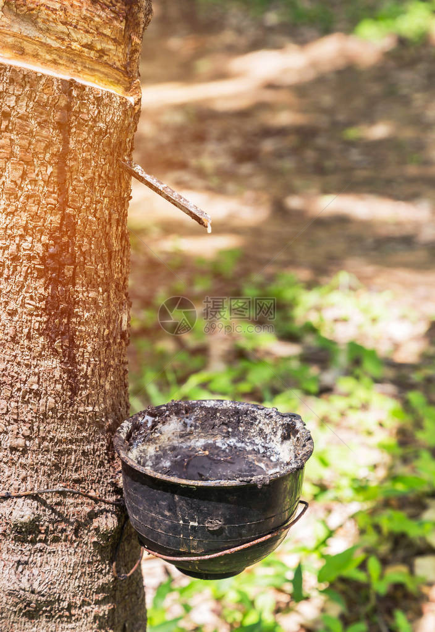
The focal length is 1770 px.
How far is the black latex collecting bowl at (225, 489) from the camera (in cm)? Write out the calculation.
Endpoints: (114, 448), (313, 448)
Physical size ≈ 14.1 cm
Size in the image = 313 − 114 = 199 px
Distance from the camera = focal length × physical size ÷ size in the image = 1770 × 14.1 ÷ 199 = 125.4 cm
